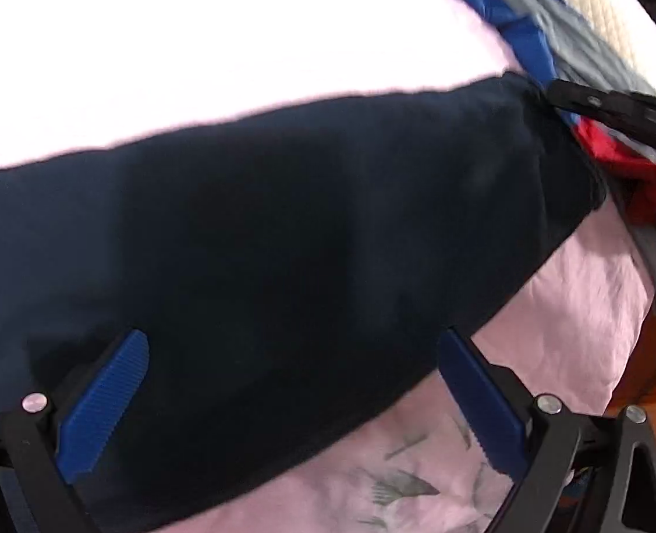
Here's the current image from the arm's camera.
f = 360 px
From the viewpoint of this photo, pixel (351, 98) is 16.9 centimeters away.
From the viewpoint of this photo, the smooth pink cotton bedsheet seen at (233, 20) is 18.8 centimeters away.
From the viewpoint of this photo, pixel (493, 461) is 7.2 centimeters away.
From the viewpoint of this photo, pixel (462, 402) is 9.5 centimeters away.
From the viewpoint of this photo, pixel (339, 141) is 15.9 centimeters away.
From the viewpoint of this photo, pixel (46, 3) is 14.5 centimeters away.
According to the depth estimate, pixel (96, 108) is 14.6 centimeters from the camera.
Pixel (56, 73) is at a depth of 14.1 centimeters.
